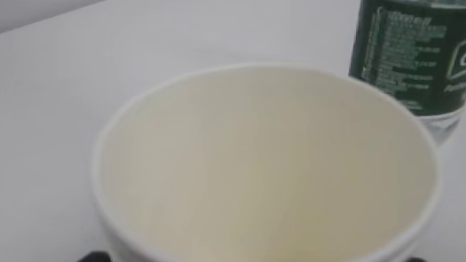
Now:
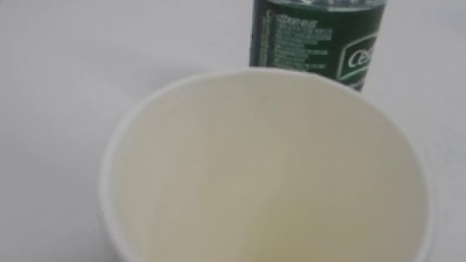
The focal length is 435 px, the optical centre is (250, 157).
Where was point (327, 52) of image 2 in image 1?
[439, 50]
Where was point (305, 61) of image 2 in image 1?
[415, 59]
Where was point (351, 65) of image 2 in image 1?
[462, 63]
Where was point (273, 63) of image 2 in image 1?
[380, 60]
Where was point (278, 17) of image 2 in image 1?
[390, 14]
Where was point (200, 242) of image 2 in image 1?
[313, 229]
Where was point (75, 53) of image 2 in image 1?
[174, 50]
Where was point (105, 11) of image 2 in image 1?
[198, 10]
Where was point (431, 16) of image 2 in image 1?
out of view
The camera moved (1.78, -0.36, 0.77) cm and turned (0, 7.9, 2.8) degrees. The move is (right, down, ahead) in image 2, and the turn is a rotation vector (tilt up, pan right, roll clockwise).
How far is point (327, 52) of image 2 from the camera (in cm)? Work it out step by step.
In image 1: (439, 50)
Lens distortion: small
Without the rotation = (439, 50) rotated by (0, -7.9, -2.8) degrees = (366, 48)
Disparity in x = 366 - 327 = 39 px
Pixels from centre = 366 - 250 = 116 px
Depth = (focal length · move right - pixels from centre · move ahead) / disparity = (435 · 1.78 - 116 · 0.77) / 39 = (774.3 - 89.32) / 39 = 684.98 / 39 = 17.6 cm
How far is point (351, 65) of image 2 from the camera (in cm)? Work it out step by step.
In image 1: (462, 63)
Lens distortion: small
Without the rotation = (462, 63) rotated by (0, -7.9, -2.8) degrees = (388, 60)
Disparity in x = 388 - 351 = 37 px
Pixels from centre = 388 - 250 = 138 px
Depth = (focal length · move right - pixels from centre · move ahead) / disparity = (435 · 1.78 - 138 · 0.77) / 37 = (774.3 - 106.26) / 37 = 668.04 / 37 = 18.1 cm
